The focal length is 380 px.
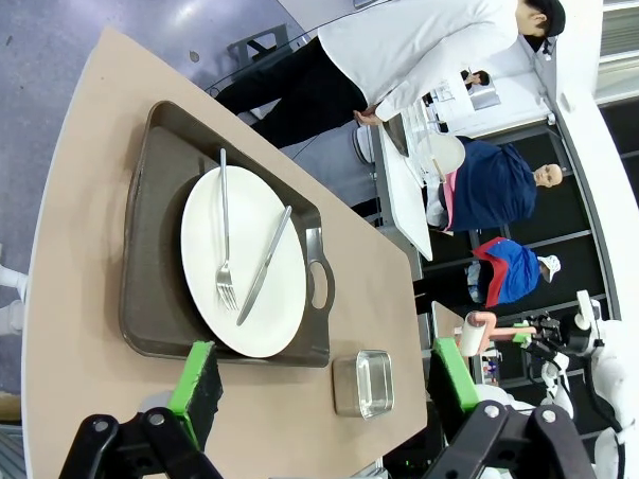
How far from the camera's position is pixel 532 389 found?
3699mm

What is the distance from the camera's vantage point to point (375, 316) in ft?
2.98

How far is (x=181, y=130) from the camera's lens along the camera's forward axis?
0.44 metres

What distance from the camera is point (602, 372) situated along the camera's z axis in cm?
63.7

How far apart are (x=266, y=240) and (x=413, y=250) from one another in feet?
4.19

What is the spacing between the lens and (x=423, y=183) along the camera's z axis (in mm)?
2017

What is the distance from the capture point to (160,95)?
0.43 metres

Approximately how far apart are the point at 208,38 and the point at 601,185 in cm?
434.6

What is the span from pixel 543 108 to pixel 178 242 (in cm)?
520.5

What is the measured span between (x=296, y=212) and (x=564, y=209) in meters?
4.66

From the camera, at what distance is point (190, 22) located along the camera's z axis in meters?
1.82

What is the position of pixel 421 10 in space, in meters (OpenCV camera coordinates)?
(0.313, -0.707, 1.014)

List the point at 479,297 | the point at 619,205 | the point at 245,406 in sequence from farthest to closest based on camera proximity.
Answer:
the point at 619,205, the point at 479,297, the point at 245,406

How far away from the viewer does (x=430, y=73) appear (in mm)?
1088

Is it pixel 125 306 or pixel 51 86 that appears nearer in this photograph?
pixel 125 306

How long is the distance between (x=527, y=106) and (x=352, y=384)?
5009 mm

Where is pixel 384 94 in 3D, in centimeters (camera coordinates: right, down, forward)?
(21.1, -47.3, 119.0)

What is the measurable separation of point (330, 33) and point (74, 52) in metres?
0.98

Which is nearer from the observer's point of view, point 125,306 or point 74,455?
point 74,455

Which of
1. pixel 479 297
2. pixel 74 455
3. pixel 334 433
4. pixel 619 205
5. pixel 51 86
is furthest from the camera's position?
pixel 619 205

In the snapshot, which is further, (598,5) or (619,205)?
(619,205)

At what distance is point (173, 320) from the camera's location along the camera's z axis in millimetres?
384

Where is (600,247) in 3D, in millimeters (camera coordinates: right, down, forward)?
(3307, 85, 3695)
